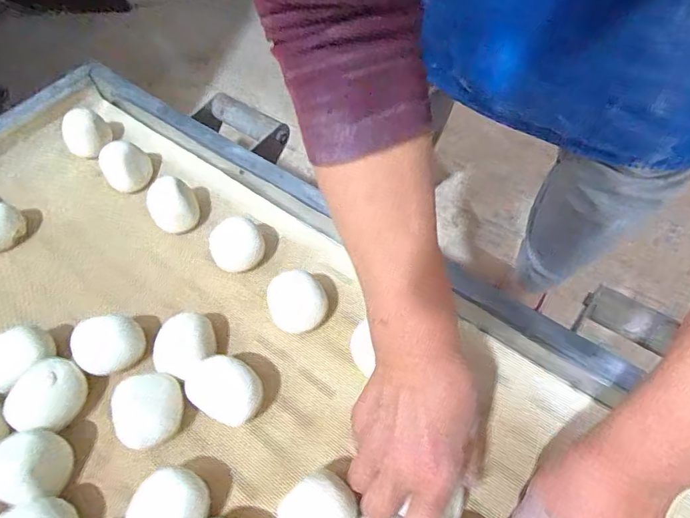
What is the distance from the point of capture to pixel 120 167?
487 mm

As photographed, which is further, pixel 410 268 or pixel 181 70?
pixel 181 70

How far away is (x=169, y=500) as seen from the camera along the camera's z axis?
12.26 inches

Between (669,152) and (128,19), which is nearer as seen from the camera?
(669,152)

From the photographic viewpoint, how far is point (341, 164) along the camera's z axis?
25.3 centimetres

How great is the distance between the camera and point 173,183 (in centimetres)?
45.4

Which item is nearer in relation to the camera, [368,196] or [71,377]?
[368,196]

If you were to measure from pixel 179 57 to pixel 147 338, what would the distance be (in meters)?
0.913

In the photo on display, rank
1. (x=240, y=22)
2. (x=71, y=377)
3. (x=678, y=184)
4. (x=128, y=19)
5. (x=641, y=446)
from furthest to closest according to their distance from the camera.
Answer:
(x=240, y=22) → (x=128, y=19) → (x=678, y=184) → (x=71, y=377) → (x=641, y=446)

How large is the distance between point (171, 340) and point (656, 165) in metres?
0.449

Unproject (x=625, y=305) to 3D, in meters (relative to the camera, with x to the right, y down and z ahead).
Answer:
(0.225, 0.037, 0.358)

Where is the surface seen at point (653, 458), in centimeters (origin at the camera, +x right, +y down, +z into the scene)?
(15.2, 9.8, 22.0)

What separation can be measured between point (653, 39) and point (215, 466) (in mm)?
467

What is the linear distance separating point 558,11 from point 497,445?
36.4 cm

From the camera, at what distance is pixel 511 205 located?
2.694 ft

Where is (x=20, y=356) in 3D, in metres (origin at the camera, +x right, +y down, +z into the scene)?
(-0.282, 0.084, 0.383)

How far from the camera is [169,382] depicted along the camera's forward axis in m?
0.357

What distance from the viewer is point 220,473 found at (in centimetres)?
34.7

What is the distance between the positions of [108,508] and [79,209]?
0.323m

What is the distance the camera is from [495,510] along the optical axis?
327 millimetres

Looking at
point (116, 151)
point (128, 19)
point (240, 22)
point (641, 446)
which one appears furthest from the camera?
point (240, 22)

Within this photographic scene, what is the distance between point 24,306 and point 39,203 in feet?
0.412

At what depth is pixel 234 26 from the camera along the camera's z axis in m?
1.143
